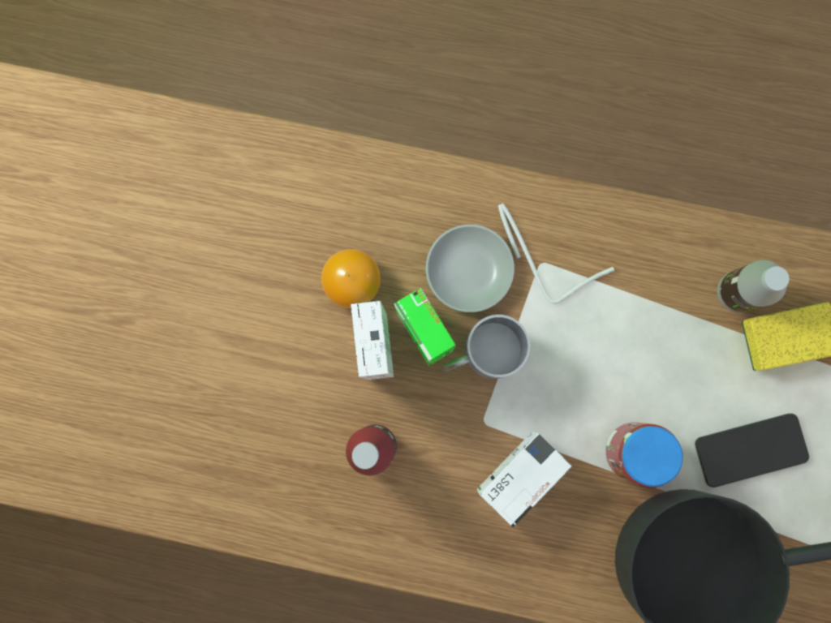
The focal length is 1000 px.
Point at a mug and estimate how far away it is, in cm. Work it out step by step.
Location: (494, 348)
Edge pixels: (467, 335), (515, 373)
Apparent size = √((515 − 467)² + (373 − 335)²) = 61 px
Actual size ≈ 8.3 cm
Depth = focal length × actual size ÷ apparent size = 1000 × 8.3 ÷ 61 = 136.1 cm
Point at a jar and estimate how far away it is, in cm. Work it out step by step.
Location: (644, 454)
Edge pixels: (606, 448), (682, 461)
Apparent size = √((682 − 606)² + (461 − 448)²) = 77 px
Actual size ≈ 10.5 cm
Depth = focal length × actual size ÷ apparent size = 1000 × 10.5 ÷ 77 = 136.4 cm
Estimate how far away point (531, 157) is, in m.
2.134
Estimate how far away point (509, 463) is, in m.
1.303
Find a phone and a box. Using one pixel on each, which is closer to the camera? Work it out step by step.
Phone: at (751, 450), depth ≈ 136.6 cm
Box: at (424, 326), depth ≈ 122.1 cm
Compare the depths: 122.1 < 136.6
Answer: box
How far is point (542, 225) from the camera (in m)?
1.407
